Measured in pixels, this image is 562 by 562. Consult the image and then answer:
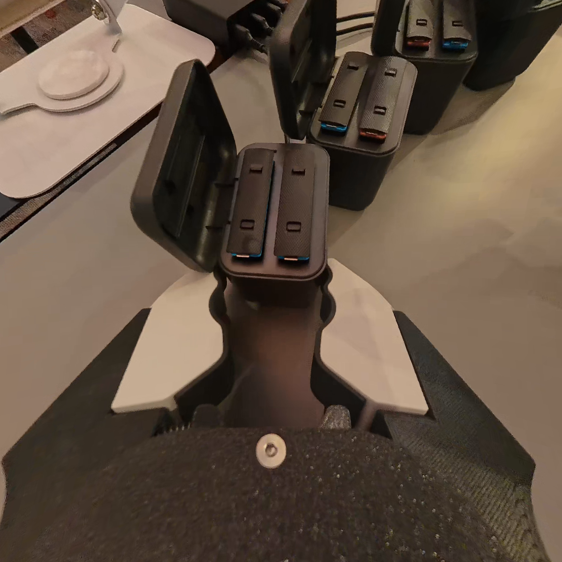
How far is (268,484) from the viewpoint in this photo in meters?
0.045

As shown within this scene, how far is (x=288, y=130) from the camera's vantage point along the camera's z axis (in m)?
0.129

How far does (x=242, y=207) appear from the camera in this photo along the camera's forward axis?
0.110m

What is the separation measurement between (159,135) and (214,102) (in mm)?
44

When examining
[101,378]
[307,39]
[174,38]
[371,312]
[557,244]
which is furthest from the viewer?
[174,38]

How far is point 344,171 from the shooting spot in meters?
0.140

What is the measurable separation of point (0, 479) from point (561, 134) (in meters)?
0.406

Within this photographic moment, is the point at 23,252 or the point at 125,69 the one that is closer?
the point at 23,252

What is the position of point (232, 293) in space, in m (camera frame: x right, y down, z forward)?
(-0.030, 0.008, 0.155)

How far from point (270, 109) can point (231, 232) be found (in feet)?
0.525

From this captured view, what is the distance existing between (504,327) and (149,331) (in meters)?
0.176

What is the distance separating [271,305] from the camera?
0.484 feet

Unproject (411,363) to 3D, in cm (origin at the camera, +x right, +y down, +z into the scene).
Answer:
(3.8, 2.4, 7.3)

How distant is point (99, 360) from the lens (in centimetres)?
7.0

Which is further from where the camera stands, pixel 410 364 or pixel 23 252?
pixel 23 252

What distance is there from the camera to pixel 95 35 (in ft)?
0.796

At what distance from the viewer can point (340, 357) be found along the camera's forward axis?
7.4cm
